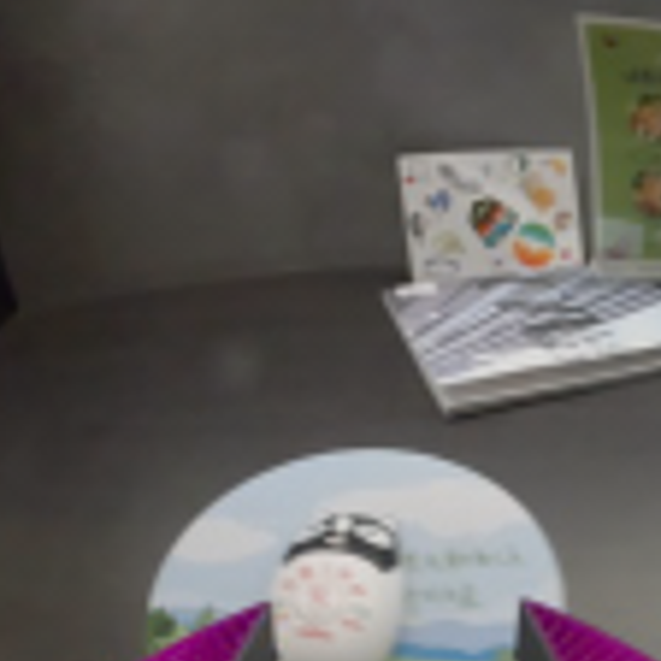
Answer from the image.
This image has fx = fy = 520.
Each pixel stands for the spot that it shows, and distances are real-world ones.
- Determine the distance from pixel (480, 44) to pixel (327, 26).
- Somewhere around 18.1 cm.
- Estimate, in the real 3D scene, the distance from pixel (563, 498) to pixel (374, 445).
- Best guess: 13.4 cm.
- closer one? pixel (374, 56) / pixel (563, 498)
- The nearer one is pixel (563, 498).
